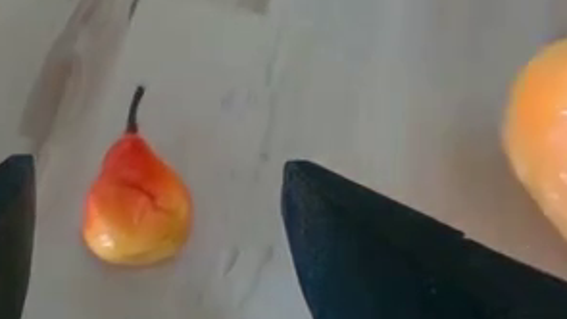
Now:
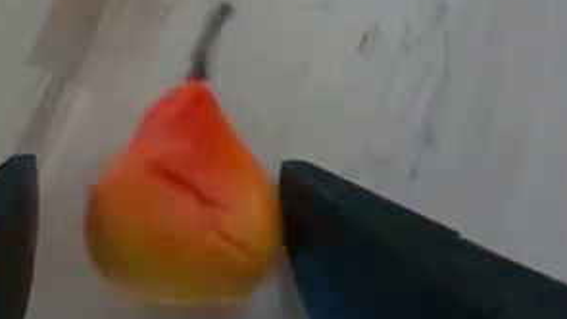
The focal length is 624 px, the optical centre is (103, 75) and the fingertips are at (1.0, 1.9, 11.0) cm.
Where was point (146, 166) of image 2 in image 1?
[118, 181]
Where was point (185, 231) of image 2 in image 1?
[141, 216]
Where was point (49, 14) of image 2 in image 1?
[29, 101]
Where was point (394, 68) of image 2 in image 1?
[243, 117]
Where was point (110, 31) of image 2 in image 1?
[68, 109]
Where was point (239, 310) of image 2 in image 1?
[174, 260]
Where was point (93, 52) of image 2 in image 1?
[58, 123]
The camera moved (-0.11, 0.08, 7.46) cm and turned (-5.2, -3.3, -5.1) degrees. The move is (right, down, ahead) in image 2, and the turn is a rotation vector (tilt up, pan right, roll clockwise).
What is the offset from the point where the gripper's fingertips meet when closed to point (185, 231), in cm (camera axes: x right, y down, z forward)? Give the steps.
In image 1: (141, 216)
Lens distortion: small
With the camera's turn undone = (141, 216) rotated by (5.2, 3.3, 5.1) degrees = (166, 162)
Disparity in y = 162 - 231 = -69 px
Pixels from centre = 162 - 75 = 87 px
Depth = (focal length × move down - pixels from centre × move ahead) / disparity = (624 × 0.08 - 87 × 7.46) / (-69) = (49.92 - 649.02) / (-69) = -599.1 / (-69) = 8.7 cm
Right of the camera = (x - centre x) × depth / focal length = (185 - 103) × 8.7 / 624 = 1.1 cm
Down from the camera = (y - centre y) × depth / focal length = (231 - 75) × 8.7 / 624 = 2.2 cm
Offset = (right, down, depth) - fingertips = (1.1, 2.2, 8.7) - (1.0, 1.9, 11.0) = (0.1, 0.3, -2.3) cm
If I closed now, would that point be between the fingertips? yes
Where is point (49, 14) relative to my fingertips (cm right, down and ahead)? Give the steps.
In image 1: (29, 101)
Lens distortion: small
With the camera's turn undone = (29, 101) rotated by (5.2, 3.3, 5.1) degrees = (66, 39)
Disparity in y = 39 - 14 = 25 px
Pixels from centre = 39 - 75 = -36 px
Depth = (focal length × move down - pixels from centre × move ahead) / disparity = (624 × 0.08 - (-36) × 7.46) / 25 = (49.92 - (-268.56)) / 25 = 318.48 / 25 = 12.7 cm
Right of the camera = (x - centre x) × depth / focal length = (49 - 103) × 12.7 / 624 = -1.1 cm
Down from the camera = (y - centre y) × depth / focal length = (14 - 75) × 12.7 / 624 = -1.2 cm
Offset = (right, down, depth) - fingertips = (-1.1, -1.2, 12.7) - (1.0, 1.9, 11.0) = (-2.1, -3.1, 1.7) cm
If I closed now, would that point be between the fingertips? no
